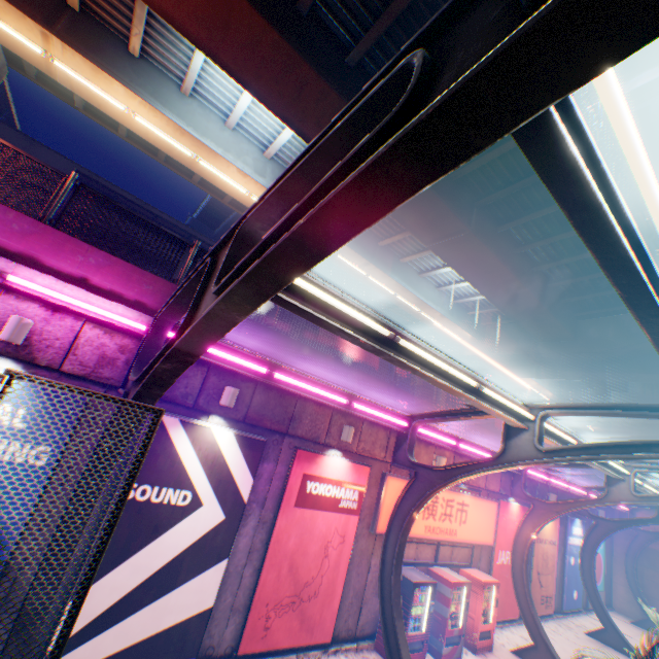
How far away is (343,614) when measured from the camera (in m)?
8.85

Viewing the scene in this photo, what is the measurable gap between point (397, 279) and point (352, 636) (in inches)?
585

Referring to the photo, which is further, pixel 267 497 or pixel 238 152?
pixel 238 152

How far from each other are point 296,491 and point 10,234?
767 cm

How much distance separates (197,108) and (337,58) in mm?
6012

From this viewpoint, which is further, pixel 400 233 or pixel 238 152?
pixel 400 233

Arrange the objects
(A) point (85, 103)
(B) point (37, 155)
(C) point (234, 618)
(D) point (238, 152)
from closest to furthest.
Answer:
(C) point (234, 618), (D) point (238, 152), (A) point (85, 103), (B) point (37, 155)

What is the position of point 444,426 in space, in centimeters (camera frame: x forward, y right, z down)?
(1212, 422, 358)

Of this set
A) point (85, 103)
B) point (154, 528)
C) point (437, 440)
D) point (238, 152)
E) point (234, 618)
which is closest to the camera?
point (154, 528)

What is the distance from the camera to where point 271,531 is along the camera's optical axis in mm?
7723

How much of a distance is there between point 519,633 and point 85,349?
17.9 metres

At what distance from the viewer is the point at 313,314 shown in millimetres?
4062

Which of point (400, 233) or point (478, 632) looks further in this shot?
point (400, 233)

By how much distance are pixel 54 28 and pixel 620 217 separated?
1532 cm

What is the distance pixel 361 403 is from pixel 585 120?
12.4 metres

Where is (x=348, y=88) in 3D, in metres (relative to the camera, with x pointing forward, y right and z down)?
(9.54, 0.55, -6.99)

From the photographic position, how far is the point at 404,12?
844 centimetres

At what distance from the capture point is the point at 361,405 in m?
8.54

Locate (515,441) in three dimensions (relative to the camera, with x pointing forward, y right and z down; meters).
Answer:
(7.23, 4.08, 2.45)

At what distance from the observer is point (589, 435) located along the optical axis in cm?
3869

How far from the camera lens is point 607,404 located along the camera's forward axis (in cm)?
621

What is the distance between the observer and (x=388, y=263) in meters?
18.0

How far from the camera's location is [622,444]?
19.2ft
